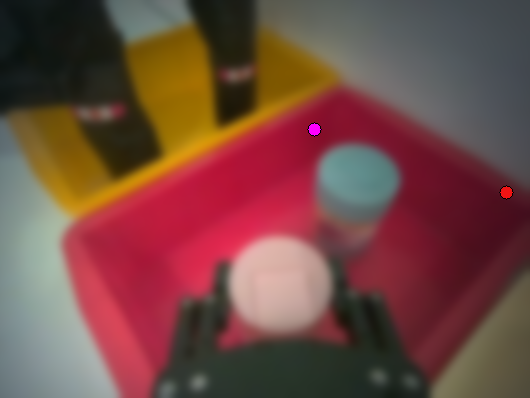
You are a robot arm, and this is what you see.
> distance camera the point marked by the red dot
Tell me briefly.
Maybe 20.3 cm.
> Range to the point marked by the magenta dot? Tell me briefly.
Close to 27.5 cm.
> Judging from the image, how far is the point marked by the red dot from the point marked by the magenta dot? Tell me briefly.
That's roughly 14.3 cm.
